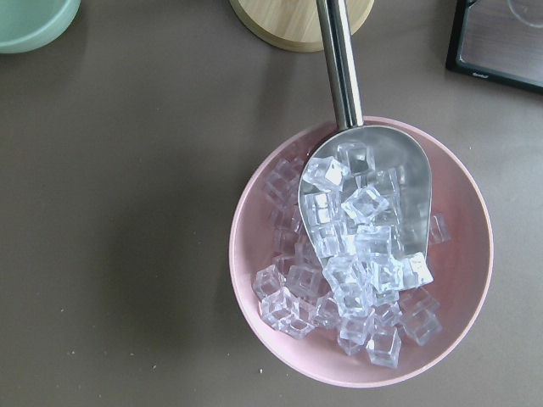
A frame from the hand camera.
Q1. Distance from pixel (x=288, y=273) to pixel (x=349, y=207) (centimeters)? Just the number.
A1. 8.2

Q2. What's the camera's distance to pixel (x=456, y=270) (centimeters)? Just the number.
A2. 32.9

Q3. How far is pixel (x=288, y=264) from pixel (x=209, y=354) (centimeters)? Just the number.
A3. 11.9

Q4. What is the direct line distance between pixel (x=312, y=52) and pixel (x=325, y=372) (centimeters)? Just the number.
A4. 29.1

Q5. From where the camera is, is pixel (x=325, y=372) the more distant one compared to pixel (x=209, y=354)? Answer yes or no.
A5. No.

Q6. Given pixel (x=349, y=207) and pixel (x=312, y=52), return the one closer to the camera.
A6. pixel (x=349, y=207)

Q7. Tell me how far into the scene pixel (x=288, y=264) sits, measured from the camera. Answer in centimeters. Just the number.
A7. 34.0

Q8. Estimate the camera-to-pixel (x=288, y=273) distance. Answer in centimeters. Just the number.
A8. 33.0

